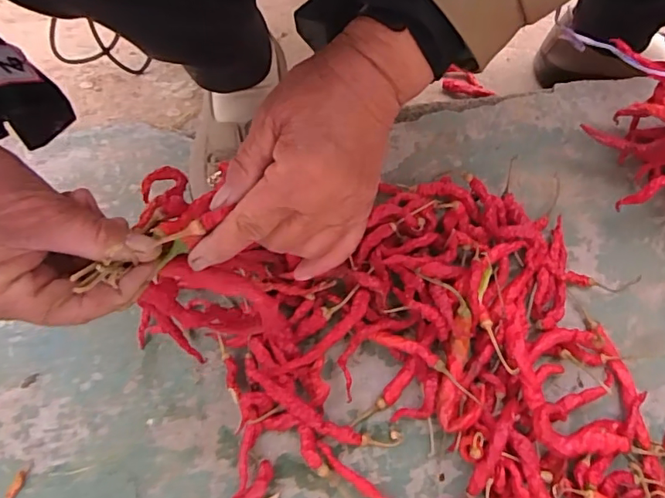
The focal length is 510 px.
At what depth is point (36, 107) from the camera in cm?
26.6

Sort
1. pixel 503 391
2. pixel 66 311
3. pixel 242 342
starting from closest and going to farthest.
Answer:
pixel 66 311
pixel 503 391
pixel 242 342

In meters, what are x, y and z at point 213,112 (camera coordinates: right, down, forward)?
(-0.099, -0.116, 0.435)

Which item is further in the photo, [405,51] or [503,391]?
[503,391]

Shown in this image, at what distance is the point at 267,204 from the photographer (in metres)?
0.236

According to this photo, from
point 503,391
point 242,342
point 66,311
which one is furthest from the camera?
point 242,342

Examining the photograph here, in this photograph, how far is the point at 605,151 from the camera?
43.7cm

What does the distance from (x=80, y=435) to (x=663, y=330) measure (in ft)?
1.485

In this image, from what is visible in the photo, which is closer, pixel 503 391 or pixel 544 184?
pixel 503 391

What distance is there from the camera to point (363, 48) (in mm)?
245

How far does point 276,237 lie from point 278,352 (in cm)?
15.5

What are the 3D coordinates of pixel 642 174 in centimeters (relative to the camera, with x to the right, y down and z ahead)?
(27.1, -6.5, 42.1)

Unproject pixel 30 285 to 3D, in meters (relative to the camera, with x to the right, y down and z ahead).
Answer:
(-0.127, 0.015, 0.227)

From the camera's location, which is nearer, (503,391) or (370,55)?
(370,55)

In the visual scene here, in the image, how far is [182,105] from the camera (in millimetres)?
590

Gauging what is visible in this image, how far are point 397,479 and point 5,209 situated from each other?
294 millimetres

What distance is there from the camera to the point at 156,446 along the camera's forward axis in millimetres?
388

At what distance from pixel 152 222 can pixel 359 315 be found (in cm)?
17.0

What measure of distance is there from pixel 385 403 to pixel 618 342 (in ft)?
0.615

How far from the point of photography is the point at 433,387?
1.191 feet

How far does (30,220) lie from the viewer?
8.94 inches

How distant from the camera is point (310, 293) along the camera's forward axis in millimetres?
396

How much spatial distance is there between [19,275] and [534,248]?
33.6 cm
